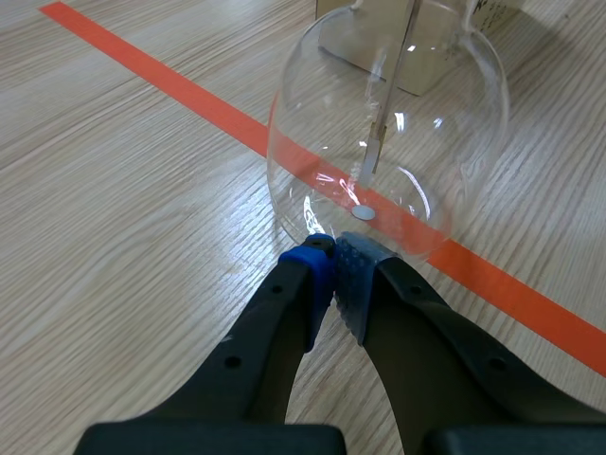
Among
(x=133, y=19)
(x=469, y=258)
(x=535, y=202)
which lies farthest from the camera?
(x=133, y=19)

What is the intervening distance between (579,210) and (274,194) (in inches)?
6.54

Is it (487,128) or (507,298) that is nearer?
(507,298)

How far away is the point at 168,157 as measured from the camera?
8.29 inches

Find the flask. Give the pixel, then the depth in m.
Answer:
[312, 123], 0.259 m

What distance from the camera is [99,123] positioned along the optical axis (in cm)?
22.5

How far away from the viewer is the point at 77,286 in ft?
0.545

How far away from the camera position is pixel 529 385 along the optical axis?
7.3 cm

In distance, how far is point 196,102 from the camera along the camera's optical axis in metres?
0.238

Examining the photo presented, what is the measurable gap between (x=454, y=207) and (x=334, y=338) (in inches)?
3.88

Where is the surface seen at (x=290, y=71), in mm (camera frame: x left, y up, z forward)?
(12, 122, 277)

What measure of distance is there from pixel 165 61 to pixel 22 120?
3.87 inches

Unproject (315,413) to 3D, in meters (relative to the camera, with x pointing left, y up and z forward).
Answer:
(-0.004, -0.068, 0.141)

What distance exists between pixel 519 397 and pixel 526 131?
8.51 inches

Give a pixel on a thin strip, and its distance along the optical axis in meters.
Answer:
(371, 157), 0.243 meters

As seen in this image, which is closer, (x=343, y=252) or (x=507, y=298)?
(x=343, y=252)

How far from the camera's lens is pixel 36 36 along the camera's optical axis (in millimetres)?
275

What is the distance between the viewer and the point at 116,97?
23.9 cm

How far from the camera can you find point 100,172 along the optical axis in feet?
0.667
